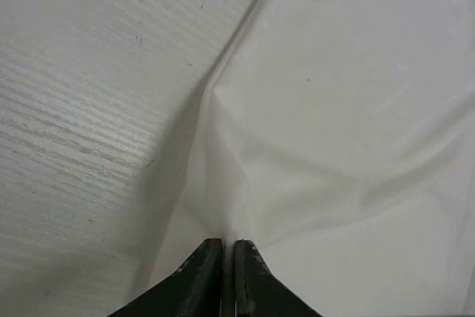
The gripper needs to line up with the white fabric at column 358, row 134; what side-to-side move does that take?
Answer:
That's 0.076 m right.
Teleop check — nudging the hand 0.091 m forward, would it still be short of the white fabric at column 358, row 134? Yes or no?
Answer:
yes
